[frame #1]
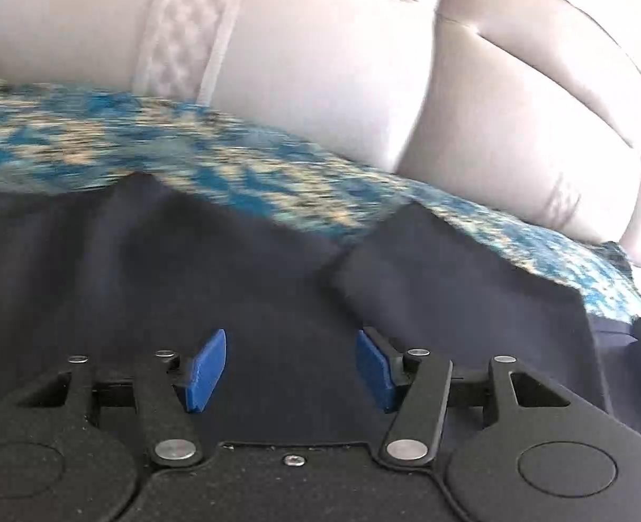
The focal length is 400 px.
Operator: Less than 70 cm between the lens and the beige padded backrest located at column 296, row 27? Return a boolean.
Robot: True
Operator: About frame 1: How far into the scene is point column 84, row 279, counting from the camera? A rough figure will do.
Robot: Roughly 18 cm.
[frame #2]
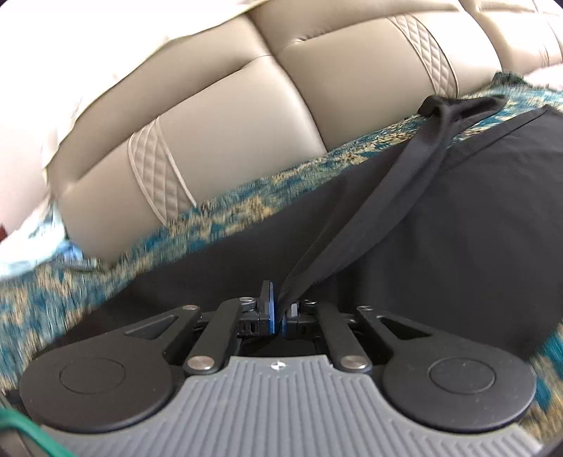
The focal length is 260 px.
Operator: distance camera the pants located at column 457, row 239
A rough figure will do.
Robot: Roughly 16 cm.
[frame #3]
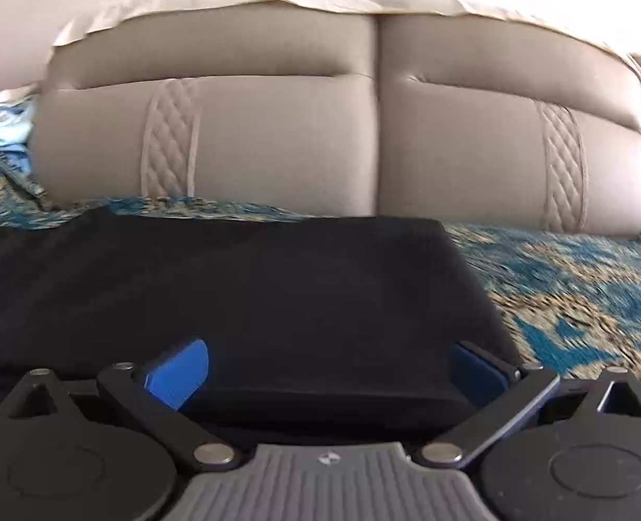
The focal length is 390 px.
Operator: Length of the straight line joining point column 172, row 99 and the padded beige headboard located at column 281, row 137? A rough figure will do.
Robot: Roughly 20 cm.
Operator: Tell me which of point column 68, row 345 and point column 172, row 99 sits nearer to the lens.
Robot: Point column 68, row 345.
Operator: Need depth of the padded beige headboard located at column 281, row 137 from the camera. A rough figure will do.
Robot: Roughly 58 cm.
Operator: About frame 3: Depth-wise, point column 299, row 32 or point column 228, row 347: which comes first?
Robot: Point column 228, row 347.
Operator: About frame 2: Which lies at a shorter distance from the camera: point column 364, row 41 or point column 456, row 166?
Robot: Point column 456, row 166.
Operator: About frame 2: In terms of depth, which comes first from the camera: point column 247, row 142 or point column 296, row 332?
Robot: Point column 296, row 332.
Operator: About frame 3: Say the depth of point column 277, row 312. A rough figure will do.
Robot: Roughly 20 cm.
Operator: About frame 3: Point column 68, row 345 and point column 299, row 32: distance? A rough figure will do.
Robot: Roughly 64 cm.
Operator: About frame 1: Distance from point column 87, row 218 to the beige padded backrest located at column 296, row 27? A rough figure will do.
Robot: Roughly 36 cm.
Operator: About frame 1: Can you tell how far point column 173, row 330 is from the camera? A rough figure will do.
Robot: Roughly 18 cm.
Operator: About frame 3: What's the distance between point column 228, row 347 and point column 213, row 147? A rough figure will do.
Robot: Roughly 47 cm.
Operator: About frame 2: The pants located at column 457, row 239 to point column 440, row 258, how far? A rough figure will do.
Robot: Roughly 2 cm.
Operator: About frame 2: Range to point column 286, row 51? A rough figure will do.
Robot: Roughly 49 cm.
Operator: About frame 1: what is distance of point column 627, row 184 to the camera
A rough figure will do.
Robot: Roughly 73 cm.
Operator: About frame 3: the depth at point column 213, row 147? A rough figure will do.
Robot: Roughly 58 cm.
